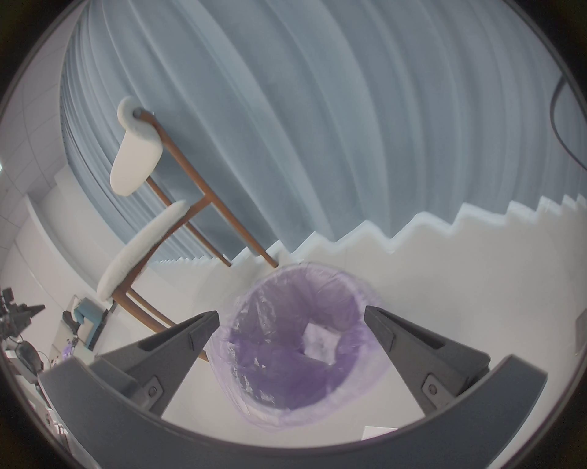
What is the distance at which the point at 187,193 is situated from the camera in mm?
626

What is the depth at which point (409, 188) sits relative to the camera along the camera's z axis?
0.39m

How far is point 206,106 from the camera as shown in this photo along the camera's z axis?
347 millimetres

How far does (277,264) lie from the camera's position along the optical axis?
2.286 ft

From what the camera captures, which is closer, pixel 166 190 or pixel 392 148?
pixel 392 148

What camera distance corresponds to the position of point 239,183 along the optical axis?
54.8 cm

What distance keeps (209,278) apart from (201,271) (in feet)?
0.55

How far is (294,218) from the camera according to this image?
61.6 cm

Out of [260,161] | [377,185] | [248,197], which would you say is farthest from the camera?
[248,197]

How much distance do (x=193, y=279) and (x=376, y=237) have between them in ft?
3.65

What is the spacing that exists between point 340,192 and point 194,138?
54.1cm

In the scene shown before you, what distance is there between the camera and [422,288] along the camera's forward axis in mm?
329

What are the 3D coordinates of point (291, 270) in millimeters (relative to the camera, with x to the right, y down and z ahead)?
(-3, 58, 261)

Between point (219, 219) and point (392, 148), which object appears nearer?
point (392, 148)

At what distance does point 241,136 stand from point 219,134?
0.226 ft

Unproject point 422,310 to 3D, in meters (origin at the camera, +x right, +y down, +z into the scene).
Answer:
(0.314, 0.183, 0.293)

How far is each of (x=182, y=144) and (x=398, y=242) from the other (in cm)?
83.4

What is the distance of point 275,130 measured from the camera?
0.36m

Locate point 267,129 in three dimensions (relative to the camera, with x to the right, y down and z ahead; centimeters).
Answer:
(-6.9, -29.3, 38.2)

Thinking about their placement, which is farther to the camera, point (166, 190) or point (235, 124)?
point (166, 190)

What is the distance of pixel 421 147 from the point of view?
32.2cm

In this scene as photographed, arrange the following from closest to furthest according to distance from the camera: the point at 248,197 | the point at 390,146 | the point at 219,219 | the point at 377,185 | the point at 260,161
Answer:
the point at 390,146 < the point at 377,185 < the point at 260,161 < the point at 248,197 < the point at 219,219

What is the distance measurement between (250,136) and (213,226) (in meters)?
0.48
